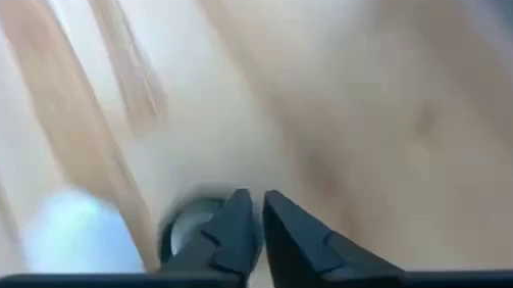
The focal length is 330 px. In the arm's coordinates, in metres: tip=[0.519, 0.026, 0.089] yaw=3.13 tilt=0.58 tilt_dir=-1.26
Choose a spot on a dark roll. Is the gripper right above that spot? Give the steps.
Dark roll: at (185, 223)
Going straight down, the gripper lands at: (281, 211)
Gap right in the image ≈ -0.059 m
Gap up in the image ≈ -0.008 m
Image right, in the arm's axes = (cos(yaw), sin(yaw)) = (cos(3.13), sin(3.13)) = (-1.000, 0.012)
Image up, in the arm's axes = (-sin(yaw), cos(yaw)) = (-0.012, -1.000)
Move = gap right * image right + gap up * image up = -0.059 * (-1.000, 0.012) + (-0.008) * (-0.012, -1.000) = (0.059, 0.007) m
Goal = tip + move = (0.519, 0.026) + (0.059, 0.007) = (0.578, 0.033) m
Distance to move = sqrt(0.059^2 + 0.007^2) = 0.059 m
Lined up (within 0.02 m)? 0.059 >= 0.02, so no
